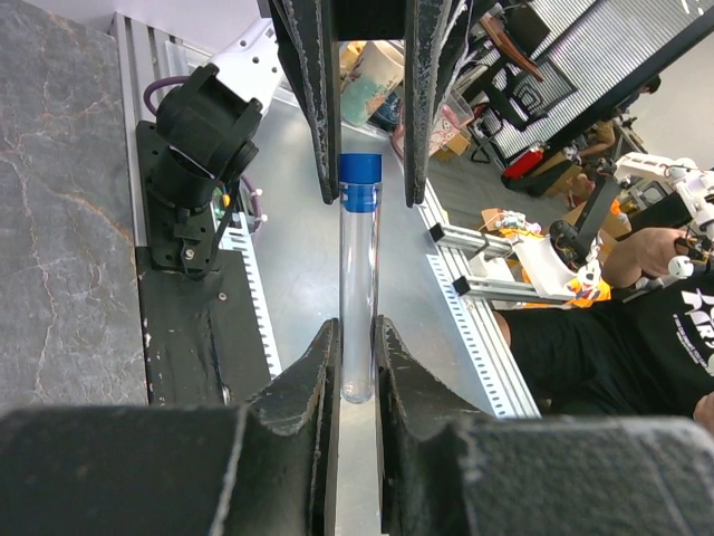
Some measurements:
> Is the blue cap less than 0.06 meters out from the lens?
No
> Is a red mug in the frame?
No
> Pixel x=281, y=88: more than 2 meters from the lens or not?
No
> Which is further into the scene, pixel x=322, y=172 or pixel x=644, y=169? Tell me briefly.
pixel x=644, y=169
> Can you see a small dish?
No
